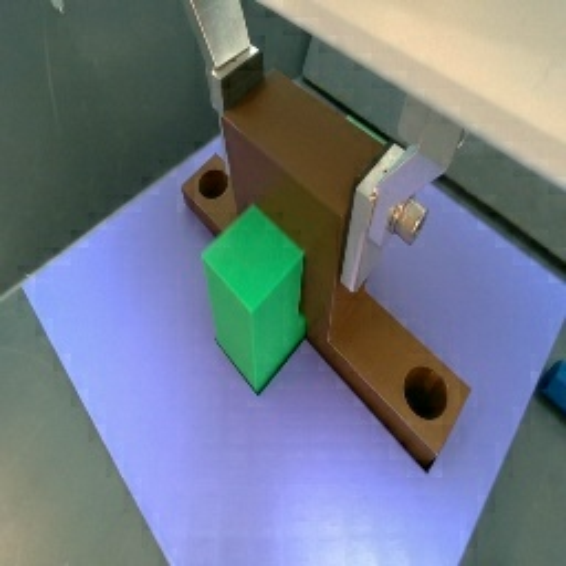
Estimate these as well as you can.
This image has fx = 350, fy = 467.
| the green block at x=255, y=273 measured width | 3.9 cm. |
